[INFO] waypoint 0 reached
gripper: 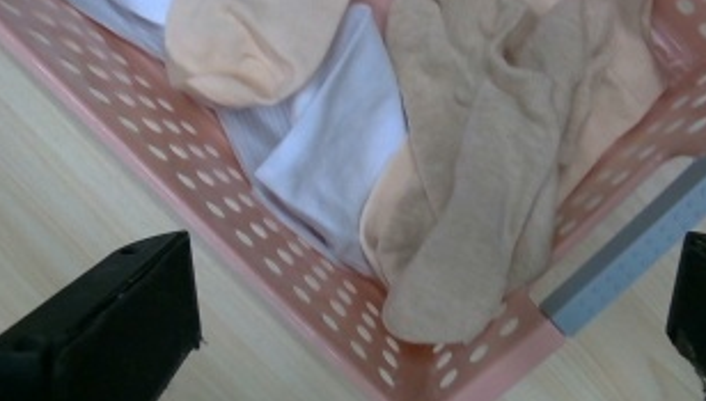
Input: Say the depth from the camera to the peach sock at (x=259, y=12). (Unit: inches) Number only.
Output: 8.8
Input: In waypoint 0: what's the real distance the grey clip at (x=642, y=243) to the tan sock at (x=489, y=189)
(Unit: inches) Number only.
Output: 2.8
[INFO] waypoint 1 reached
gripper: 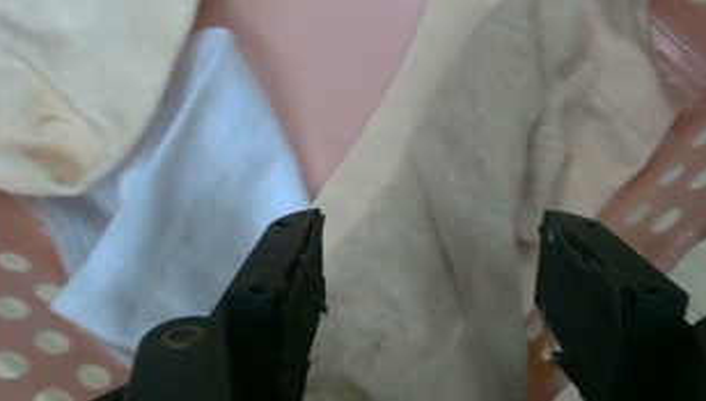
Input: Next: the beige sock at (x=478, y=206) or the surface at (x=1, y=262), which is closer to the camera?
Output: beige sock at (x=478, y=206)
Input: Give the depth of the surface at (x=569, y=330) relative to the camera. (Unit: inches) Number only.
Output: 3.3
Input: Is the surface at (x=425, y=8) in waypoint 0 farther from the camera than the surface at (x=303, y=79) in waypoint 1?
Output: yes
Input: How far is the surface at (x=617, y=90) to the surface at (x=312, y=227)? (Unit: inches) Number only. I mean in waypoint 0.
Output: 6.2
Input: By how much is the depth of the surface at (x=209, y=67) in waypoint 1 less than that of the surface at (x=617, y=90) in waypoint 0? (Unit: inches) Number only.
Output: 3.0
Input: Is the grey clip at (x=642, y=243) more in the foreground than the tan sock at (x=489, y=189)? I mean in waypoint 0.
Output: yes
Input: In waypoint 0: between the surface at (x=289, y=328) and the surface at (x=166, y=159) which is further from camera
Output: surface at (x=289, y=328)
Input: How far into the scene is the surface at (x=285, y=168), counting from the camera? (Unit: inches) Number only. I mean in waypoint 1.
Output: 6.4
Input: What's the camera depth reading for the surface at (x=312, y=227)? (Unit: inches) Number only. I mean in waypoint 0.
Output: 9.3
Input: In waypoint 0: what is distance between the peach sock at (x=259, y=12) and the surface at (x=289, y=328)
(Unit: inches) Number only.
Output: 6.2
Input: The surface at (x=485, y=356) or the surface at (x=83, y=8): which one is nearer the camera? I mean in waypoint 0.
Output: surface at (x=485, y=356)
